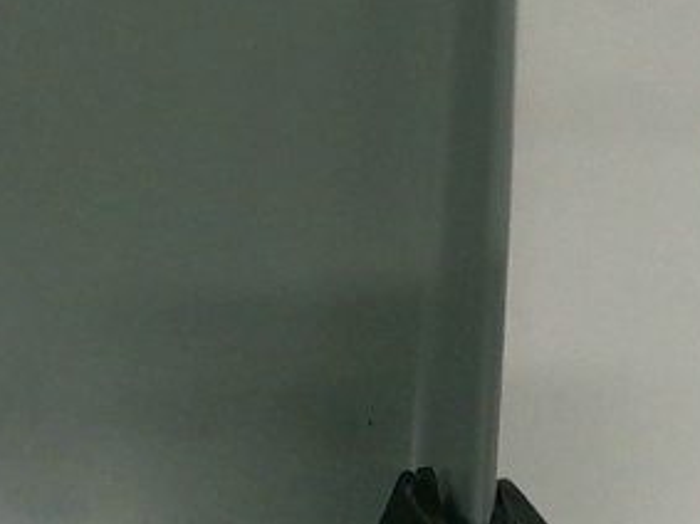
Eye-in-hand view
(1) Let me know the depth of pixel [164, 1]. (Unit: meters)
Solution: Roughly 0.131 m.
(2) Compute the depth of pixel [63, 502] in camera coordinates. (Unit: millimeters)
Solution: Pixel [63, 502] sits about 112 mm away.
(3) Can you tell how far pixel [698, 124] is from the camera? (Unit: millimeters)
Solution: Roughly 235 mm.
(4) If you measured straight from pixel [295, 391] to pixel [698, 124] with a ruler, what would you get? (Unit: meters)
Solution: 0.155 m
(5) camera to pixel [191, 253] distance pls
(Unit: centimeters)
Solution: About 11.8 cm from the camera.
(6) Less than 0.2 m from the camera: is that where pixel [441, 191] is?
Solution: Yes
